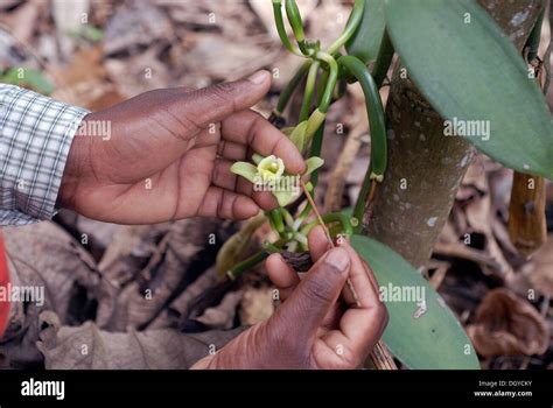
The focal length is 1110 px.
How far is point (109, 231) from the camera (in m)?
0.898
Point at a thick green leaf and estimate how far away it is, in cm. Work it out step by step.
Pixel: (404, 317)
Edge pixels: (362, 236), (455, 368)
Apparent size = √((455 - 362)² + (368 - 236)²) = 161 px
True size ≈ 9.4 cm
Distance from the camera = focal length × true size / apparent size = 1110 × 9.4 / 161 = 64.8 cm
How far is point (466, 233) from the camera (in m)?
0.889
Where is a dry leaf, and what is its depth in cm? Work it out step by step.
Pixel: (124, 346)
Edge pixels: (37, 344), (236, 335)
Apparent size = √((236 - 37)² + (344 - 335)²) = 199 px
True size ≈ 13.7 cm
Distance from the camera = focal length × true size / apparent size = 1110 × 13.7 / 199 = 76.4 cm
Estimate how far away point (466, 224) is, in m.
0.898
